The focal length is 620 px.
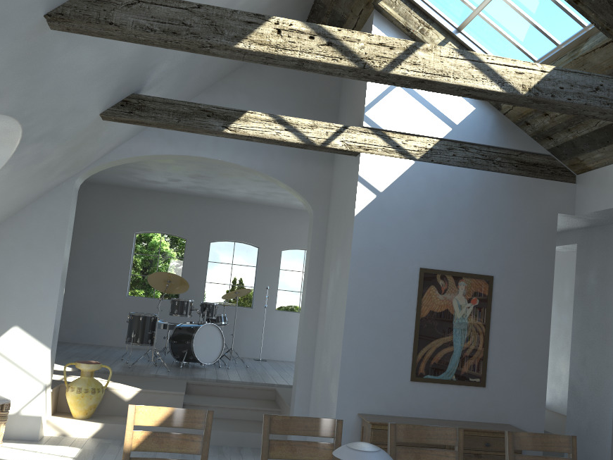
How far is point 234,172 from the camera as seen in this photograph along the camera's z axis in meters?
9.21

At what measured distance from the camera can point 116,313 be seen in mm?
11478

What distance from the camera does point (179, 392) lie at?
7.26 m

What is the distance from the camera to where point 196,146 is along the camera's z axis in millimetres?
6851

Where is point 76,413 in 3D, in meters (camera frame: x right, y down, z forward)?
(-2.48, 1.98, 6.72)

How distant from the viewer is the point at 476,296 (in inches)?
231

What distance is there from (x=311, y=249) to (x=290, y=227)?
524 centimetres

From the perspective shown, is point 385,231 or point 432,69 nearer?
point 432,69

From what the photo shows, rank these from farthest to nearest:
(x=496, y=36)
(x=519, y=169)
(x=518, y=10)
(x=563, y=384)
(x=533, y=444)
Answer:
(x=563, y=384) > (x=519, y=169) > (x=496, y=36) > (x=518, y=10) > (x=533, y=444)

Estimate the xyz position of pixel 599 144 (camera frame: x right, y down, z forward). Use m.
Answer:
(2.59, -0.76, 5.52)

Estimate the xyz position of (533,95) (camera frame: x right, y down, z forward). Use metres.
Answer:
(1.45, -0.86, 4.00)

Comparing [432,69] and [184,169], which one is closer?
[432,69]

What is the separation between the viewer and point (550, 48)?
536 cm

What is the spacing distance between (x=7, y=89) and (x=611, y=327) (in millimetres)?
5718

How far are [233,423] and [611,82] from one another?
5383mm

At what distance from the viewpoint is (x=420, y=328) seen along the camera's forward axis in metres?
5.75

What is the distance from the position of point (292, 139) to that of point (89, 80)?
1.83m

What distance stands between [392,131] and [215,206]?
658cm

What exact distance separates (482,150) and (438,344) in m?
1.92

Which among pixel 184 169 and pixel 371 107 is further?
pixel 184 169

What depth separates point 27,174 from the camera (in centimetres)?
566

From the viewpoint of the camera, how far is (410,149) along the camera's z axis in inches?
233

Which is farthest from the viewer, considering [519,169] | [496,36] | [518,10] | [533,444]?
[519,169]
